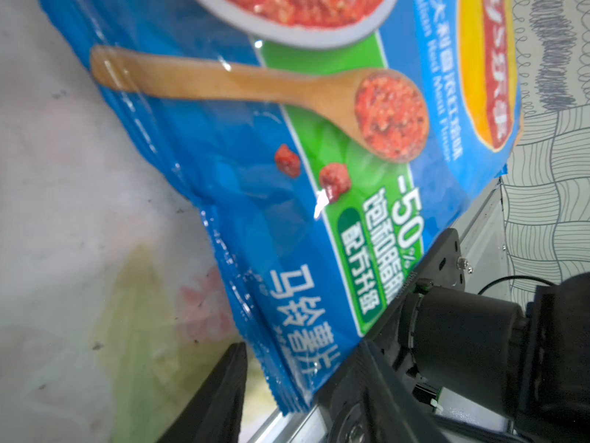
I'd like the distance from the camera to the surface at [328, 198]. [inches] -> ~3 in
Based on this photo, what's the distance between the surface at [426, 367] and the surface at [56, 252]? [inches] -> ~7 in
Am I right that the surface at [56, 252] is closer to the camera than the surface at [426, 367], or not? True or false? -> true
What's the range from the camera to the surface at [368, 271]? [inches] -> ~3 in
